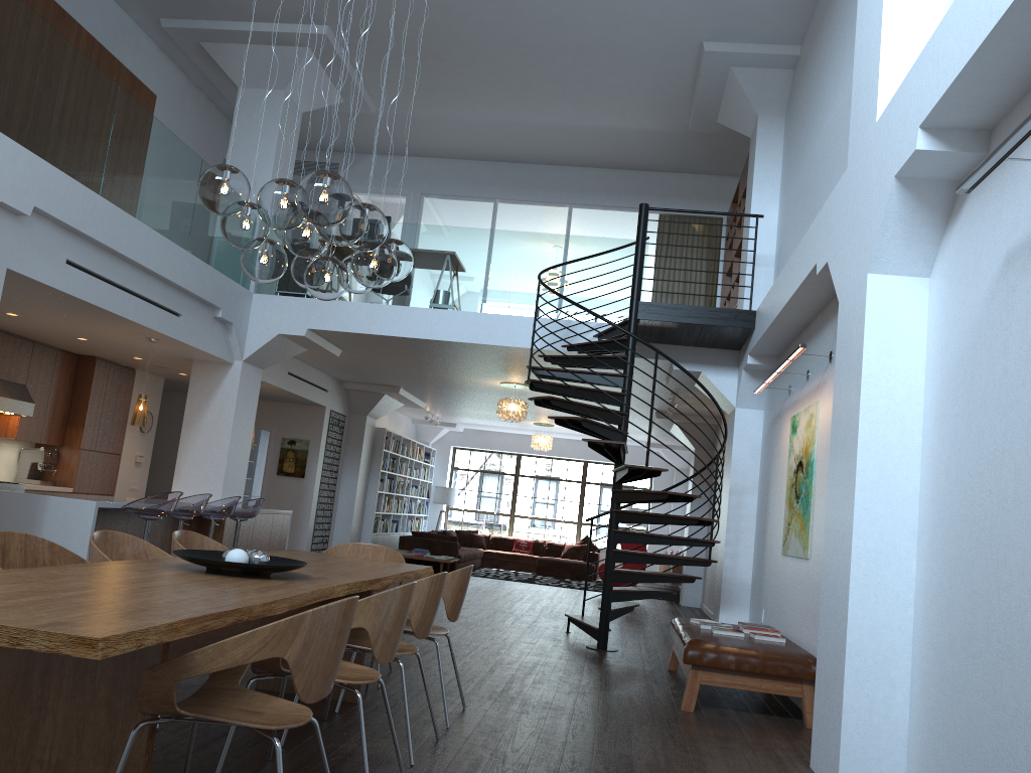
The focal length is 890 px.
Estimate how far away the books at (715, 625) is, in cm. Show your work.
Endpoints: (699, 625), (736, 626)
True size ≈ 28.1 cm
Apparent size = √((736 - 699)² + (626 - 625)²) = 37 px
Distance from the camera = focal length × true size / apparent size = 890 × 28.1 / 37 = 675.9 cm
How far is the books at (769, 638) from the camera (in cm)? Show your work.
Endpoints: (749, 636), (786, 640)
True size ≈ 26.7 cm
Apparent size = √((786 - 749)² + (640 - 636)²) = 37 px
Distance from the camera = focal length × true size / apparent size = 890 × 26.7 / 37 = 642.2 cm
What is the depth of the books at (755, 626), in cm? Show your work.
Endpoints: (740, 627), (777, 629)
True size ≈ 29.7 cm
Apparent size = √((777 - 740)² + (629 - 627)²) = 37 px
Distance from the camera = focal length × true size / apparent size = 890 × 29.7 / 37 = 714.4 cm
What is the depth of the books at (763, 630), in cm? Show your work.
Endpoints: (740, 628), (781, 632)
True size ≈ 31.0 cm
Apparent size = √((781 - 740)² + (632 - 628)²) = 41 px
Distance from the camera = focal length × true size / apparent size = 890 × 31.0 / 41 = 672.9 cm
